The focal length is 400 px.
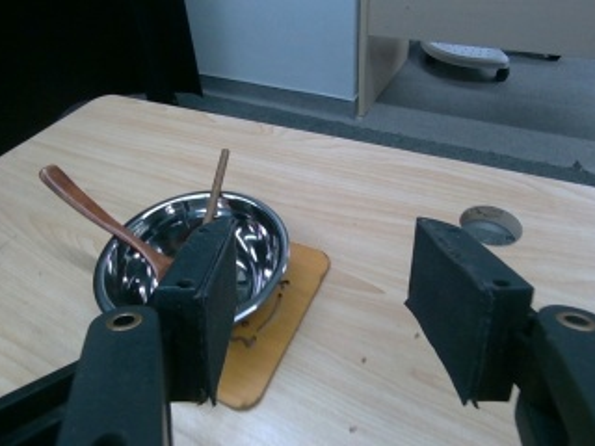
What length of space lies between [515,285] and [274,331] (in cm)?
22.8

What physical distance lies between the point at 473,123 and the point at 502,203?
1293 mm

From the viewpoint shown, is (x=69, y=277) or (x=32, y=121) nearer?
(x=69, y=277)

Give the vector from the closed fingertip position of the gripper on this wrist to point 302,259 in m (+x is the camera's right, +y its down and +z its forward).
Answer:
(-0.003, 0.021, 0.216)

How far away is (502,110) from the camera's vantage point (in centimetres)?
156.9

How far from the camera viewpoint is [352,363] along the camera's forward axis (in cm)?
26.6

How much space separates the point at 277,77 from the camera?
1693 millimetres

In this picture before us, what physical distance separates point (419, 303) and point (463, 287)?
21mm

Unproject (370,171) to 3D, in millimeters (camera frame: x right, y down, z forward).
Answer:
(75, -52, 412)

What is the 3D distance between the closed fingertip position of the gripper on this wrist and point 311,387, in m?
0.173

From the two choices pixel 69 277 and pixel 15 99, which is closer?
pixel 69 277

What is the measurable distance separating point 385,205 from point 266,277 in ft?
0.495

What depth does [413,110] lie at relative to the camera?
5.324 feet

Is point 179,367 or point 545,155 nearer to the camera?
point 179,367

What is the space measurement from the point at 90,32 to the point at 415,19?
41.28 inches

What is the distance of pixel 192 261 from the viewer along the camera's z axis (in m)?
0.082

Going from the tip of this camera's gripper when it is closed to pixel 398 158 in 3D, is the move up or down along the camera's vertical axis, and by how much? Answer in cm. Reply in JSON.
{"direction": "up", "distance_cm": 7.5}

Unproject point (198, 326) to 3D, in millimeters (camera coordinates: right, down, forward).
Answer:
(-18, 18, 71)

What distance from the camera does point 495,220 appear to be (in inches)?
13.84

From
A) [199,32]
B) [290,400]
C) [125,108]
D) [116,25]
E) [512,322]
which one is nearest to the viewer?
[512,322]

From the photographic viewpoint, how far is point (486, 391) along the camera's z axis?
0.076 metres

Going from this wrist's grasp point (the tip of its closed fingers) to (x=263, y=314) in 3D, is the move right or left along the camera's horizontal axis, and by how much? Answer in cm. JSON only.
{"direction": "left", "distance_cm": 3.2}

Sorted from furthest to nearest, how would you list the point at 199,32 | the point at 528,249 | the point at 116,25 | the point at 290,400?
the point at 199,32 → the point at 116,25 → the point at 528,249 → the point at 290,400

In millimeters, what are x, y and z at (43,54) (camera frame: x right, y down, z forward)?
(-732, -485, 1140)

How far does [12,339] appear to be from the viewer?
11.69 inches

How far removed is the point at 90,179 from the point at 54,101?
3.210 feet

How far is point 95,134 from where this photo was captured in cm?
50.9
